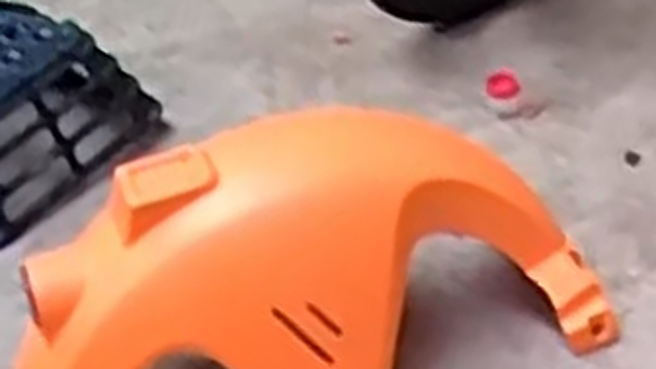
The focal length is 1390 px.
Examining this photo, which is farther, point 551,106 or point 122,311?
point 551,106

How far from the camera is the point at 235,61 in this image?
5.024 ft

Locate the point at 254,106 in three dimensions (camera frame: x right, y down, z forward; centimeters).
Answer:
(-7.6, -8.1, 144.6)

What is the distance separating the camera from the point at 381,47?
1.50 meters

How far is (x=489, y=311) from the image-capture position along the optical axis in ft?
3.52

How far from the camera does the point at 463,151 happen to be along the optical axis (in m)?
1.01

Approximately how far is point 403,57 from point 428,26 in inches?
1.95

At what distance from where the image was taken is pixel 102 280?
3.155 ft

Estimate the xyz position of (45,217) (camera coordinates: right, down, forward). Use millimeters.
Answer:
(-264, 31, 1323)

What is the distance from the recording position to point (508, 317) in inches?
41.87

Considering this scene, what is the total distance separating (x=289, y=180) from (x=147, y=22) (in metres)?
0.75

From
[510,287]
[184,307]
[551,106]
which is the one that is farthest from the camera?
[551,106]

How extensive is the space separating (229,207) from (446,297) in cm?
22.9

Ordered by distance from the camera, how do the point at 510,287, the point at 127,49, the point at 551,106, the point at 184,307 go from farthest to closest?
1. the point at 127,49
2. the point at 551,106
3. the point at 510,287
4. the point at 184,307

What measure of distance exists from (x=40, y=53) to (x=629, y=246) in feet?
2.00

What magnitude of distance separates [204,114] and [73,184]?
169 mm

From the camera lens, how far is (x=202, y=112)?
145.0cm

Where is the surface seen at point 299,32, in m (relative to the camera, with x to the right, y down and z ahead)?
(-0.032, -0.174, 1.585)

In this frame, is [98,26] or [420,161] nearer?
[420,161]

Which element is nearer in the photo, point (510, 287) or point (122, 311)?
point (122, 311)

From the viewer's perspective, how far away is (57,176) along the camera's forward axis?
4.368ft

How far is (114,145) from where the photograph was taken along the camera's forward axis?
1411 millimetres

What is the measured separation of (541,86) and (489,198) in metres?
0.41
